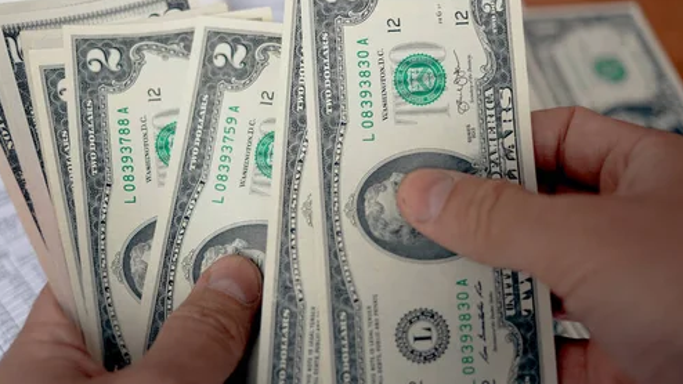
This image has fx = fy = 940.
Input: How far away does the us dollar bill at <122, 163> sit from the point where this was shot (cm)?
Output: Approximately 30.8 centimetres.
